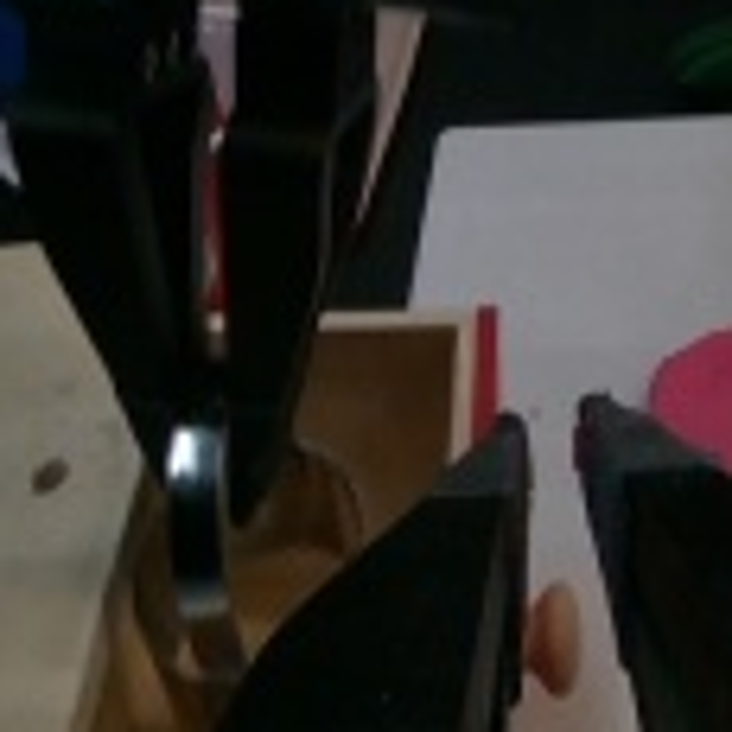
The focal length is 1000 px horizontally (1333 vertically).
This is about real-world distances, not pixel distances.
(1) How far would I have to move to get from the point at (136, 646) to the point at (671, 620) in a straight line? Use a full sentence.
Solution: The estimated distance from the point at (671, 620) to the point at (136, 646) is 157 mm.
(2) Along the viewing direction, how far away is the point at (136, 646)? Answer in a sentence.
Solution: The distance from the camera to the point at (136, 646) comes out to 230 mm.
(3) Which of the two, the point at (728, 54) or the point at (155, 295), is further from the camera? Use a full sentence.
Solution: Of the pair the point at (728, 54) and the point at (155, 295), the one farther out is the point at (728, 54).
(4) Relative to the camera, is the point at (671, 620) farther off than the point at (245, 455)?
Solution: no
